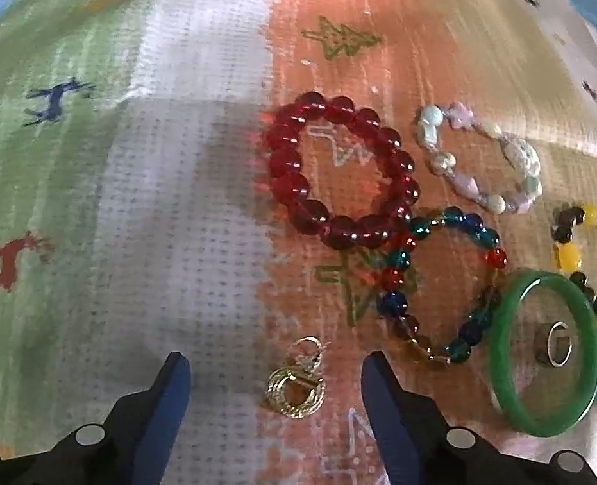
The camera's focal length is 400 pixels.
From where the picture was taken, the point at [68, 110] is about 6 inches away.
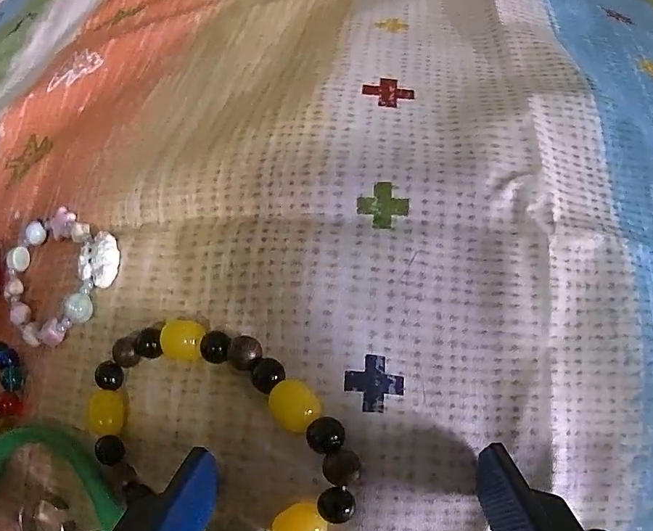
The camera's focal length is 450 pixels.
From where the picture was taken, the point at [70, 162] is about 7 inches away.
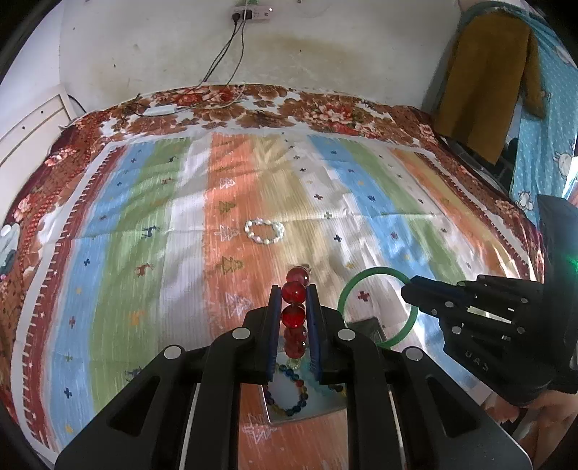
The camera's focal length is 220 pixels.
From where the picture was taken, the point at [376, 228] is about 17 inches away.
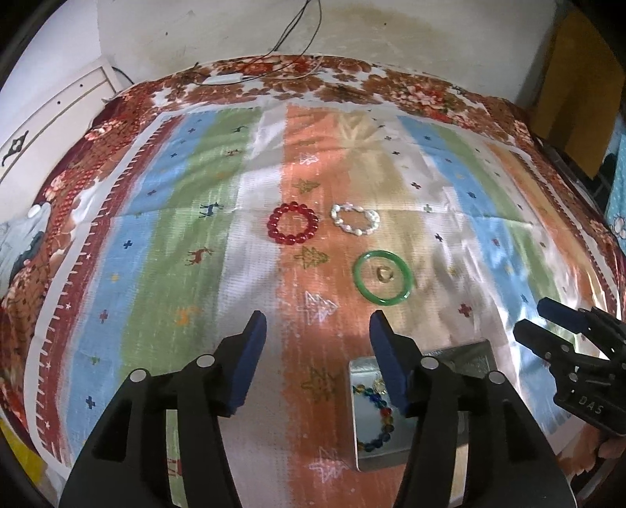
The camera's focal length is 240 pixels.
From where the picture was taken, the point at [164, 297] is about 9 inches away.
